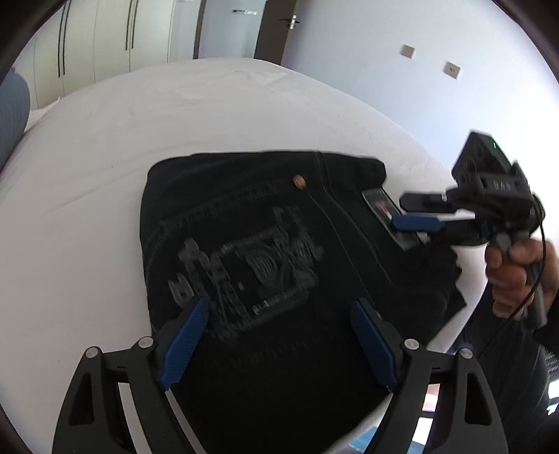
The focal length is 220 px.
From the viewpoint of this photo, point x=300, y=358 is 4 inches away.
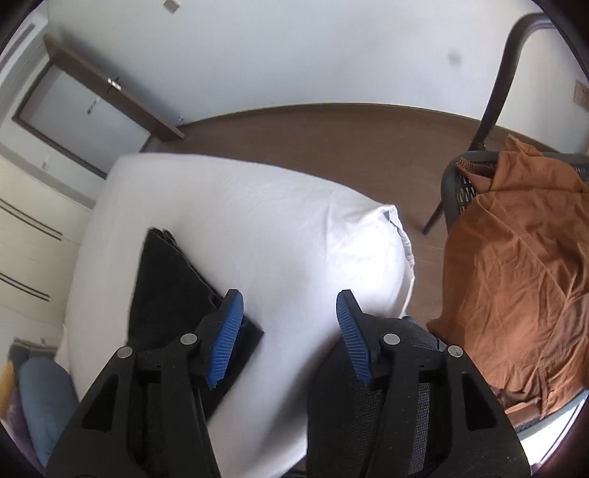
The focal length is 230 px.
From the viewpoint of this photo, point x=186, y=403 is 2 inches away.
